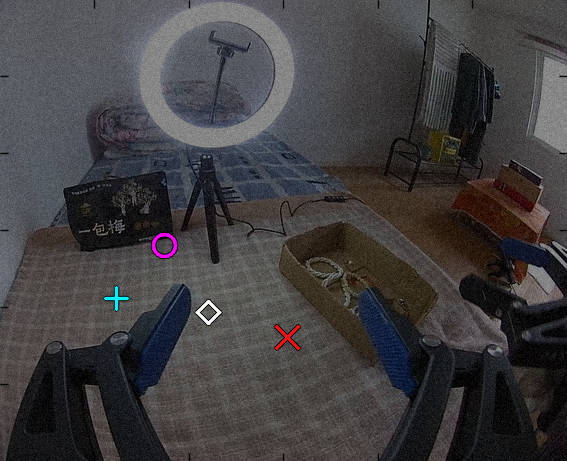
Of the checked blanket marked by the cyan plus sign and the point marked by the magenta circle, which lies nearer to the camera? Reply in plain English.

The checked blanket marked by the cyan plus sign is in front.

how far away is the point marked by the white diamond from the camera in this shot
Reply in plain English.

Its depth is about 37 cm.

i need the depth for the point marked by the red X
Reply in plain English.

35 cm or so.

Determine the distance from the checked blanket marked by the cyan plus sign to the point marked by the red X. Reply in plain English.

About 29 cm, straight-line.

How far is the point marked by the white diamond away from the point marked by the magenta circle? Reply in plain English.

I'd say 20 cm.

